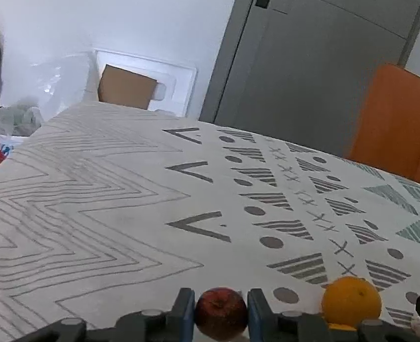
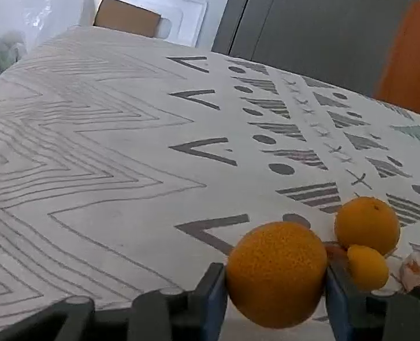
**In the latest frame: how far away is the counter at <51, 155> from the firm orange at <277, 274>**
16 cm

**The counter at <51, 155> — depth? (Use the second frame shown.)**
24 cm

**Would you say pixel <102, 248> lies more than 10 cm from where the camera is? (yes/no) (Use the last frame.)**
Yes

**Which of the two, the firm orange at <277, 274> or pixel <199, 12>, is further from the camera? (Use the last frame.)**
Pixel <199, 12>

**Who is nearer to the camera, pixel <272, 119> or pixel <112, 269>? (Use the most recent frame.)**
Pixel <112, 269>

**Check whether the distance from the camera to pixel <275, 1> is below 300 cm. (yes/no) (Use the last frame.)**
Yes

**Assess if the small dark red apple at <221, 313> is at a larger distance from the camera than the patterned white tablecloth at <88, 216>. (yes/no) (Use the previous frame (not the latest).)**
No

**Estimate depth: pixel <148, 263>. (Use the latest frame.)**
20 cm

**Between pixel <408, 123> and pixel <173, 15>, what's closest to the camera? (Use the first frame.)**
Pixel <408, 123>

